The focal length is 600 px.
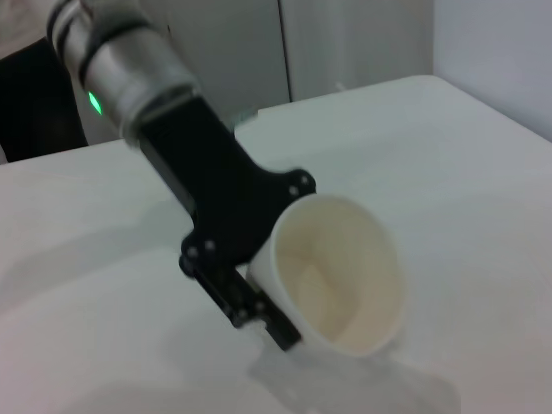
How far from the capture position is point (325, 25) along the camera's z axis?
43.86 inches

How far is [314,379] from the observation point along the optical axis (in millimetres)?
391

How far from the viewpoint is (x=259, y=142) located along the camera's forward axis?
0.710 metres

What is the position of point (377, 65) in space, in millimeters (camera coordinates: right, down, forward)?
(165, -230, 994)

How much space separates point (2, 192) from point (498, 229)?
50.6cm

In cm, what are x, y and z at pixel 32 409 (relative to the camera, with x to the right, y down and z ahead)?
(-15.8, 13.2, 39.5)

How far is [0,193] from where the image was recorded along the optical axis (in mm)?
659

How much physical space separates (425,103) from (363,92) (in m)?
0.090

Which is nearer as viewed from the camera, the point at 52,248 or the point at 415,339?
the point at 415,339

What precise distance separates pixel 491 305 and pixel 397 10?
22.94 inches

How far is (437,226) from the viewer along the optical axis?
530 millimetres

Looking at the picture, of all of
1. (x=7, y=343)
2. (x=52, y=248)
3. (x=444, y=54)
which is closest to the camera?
(x=7, y=343)

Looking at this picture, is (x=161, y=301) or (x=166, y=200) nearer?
(x=161, y=301)

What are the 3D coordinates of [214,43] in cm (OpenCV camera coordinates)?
(-12.6, -33.5, 125.2)

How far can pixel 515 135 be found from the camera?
66.2 cm

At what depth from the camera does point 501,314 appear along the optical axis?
1.409 ft

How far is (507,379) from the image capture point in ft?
1.247

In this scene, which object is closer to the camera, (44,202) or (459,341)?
(459,341)

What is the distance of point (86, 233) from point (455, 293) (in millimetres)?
338

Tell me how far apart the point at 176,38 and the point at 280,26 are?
21.5cm

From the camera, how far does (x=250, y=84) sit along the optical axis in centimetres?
130.6

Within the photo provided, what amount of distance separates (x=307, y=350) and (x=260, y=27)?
0.953 m

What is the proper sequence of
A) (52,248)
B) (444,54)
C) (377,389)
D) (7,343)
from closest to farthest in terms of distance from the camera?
(377,389), (7,343), (52,248), (444,54)
